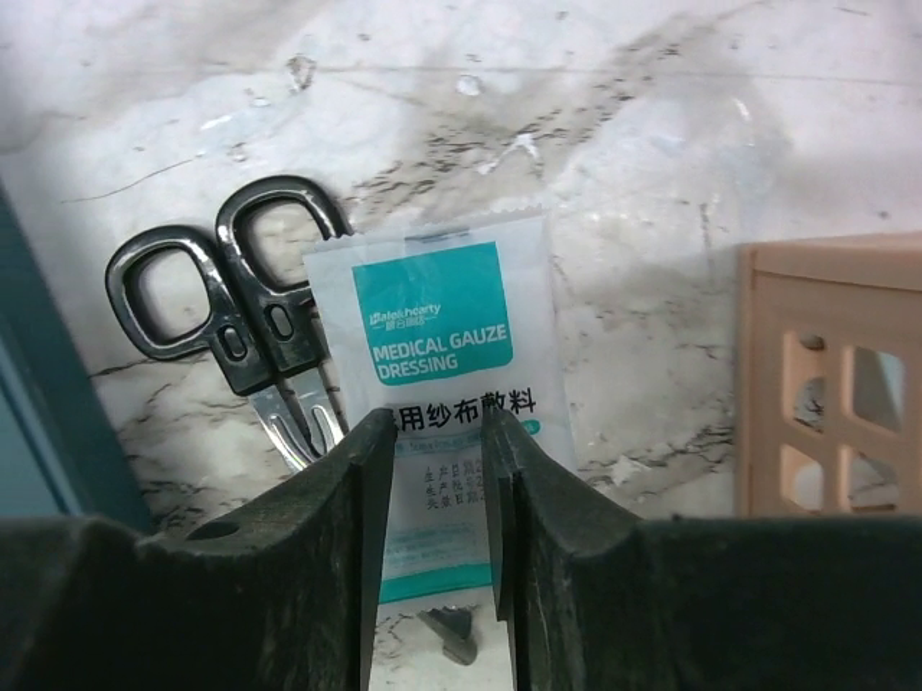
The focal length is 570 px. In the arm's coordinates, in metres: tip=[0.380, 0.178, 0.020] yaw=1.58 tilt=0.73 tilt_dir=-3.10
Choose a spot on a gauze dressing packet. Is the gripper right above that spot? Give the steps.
Gauze dressing packet: at (437, 315)
Where the gripper would land: (437, 417)
Gap right in the image ~ 0.000 m
Gap up in the image ~ 0.027 m
Image right, in the arm's axes = (cos(yaw), sin(yaw)) = (cos(1.58), sin(1.58)) = (-0.009, 1.000)
Image up, in the arm's axes = (-sin(yaw), cos(yaw)) = (-1.000, -0.009)
Move = gap right * image right + gap up * image up = 0.000 * (-0.009, 1.000) + 0.027 * (-1.000, -0.009) = (-0.027, 0.000) m
New position = tip + move = (0.380, 0.178) + (-0.027, 0.000) = (0.353, 0.178) m
Length of the move = sqrt((-0.027)**2 + 0.000**2) = 0.027 m
Lined up (within 0.02 m)? 0.027 >= 0.02, so no
